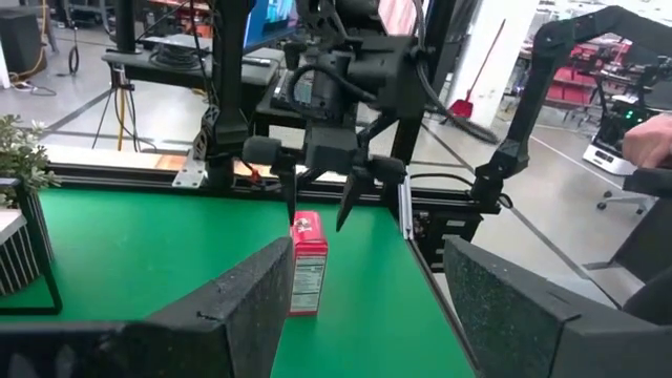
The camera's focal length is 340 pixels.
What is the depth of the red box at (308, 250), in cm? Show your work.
True size ≈ 13.9 cm
Edge pixels: (308, 314), (309, 211)
Size in the image = √((309 − 308)² + (314 − 211)²) = 103 px
Depth = focal length × true size ÷ size in the image = 340 × 13.9 ÷ 103 = 45.9 cm
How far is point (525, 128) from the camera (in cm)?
74.3
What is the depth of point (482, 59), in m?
4.330
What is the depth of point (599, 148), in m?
4.088
